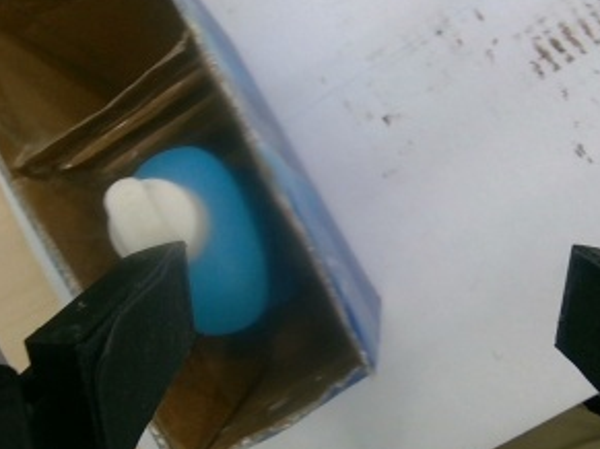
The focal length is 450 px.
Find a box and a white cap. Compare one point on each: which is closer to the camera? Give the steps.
Box: pixel (93, 73), depth ≈ 31.1 cm
White cap: pixel (157, 217), depth ≈ 15.2 cm
Comparison: 15.2 < 31.1
Closer: white cap
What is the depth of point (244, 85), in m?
0.247
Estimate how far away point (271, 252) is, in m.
0.205
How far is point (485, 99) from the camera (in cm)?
33.4
